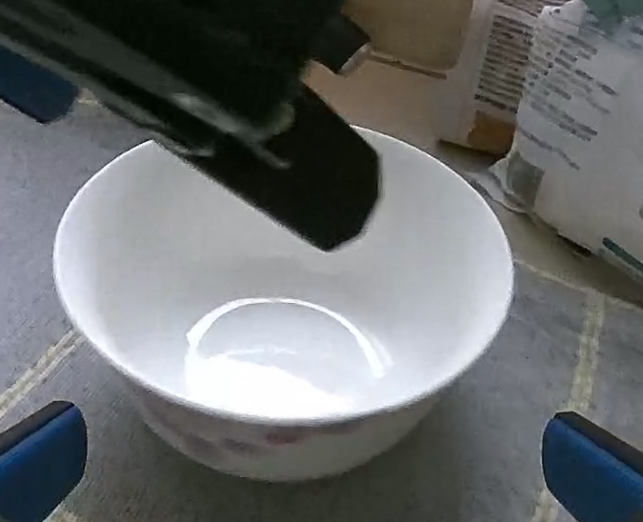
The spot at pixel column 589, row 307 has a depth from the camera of 23.2 centimetres.
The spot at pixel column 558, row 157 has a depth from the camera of 25.1 centimetres.
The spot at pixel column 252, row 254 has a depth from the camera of 21.5 centimetres.
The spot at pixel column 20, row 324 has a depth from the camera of 20.9 centimetres.
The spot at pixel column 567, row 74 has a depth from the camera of 24.0 centimetres.
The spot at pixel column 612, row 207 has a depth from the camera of 23.7 centimetres.
